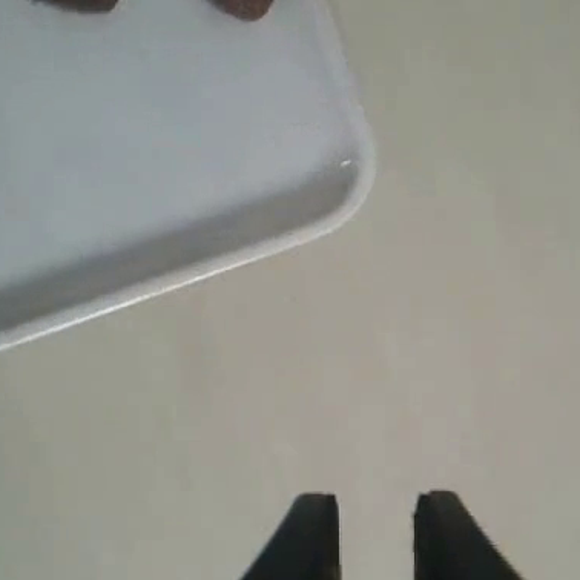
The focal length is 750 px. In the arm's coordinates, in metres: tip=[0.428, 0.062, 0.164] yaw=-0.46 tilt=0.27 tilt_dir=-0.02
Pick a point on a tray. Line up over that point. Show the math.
Tray: pixel (158, 171)
Where the gripper would land: (254, 313)
Gap right in the image ≈ -0.034 m
Gap up in the image ≈ 0.052 m
Image right, in the arm's axes = (cos(yaw), sin(yaw)) = (cos(-0.46), sin(-0.46)) = (0.896, -0.444)
Image up, in the arm's axes = (-sin(yaw), cos(yaw)) = (0.444, 0.896)
Move = gap right * image right + gap up * image up = -0.034 * (0.896, -0.444) + 0.052 * (0.444, 0.896) = (-0.007, 0.062) m
New position = tip + move = (0.428, 0.062) + (-0.007, 0.062) = (0.421, 0.124) m
Length of the move = sqrt((-0.007)^2 + 0.062^2) = 0.062 m
Lined up before moving (within 0.02 m)? 0.062 >= 0.02, so no
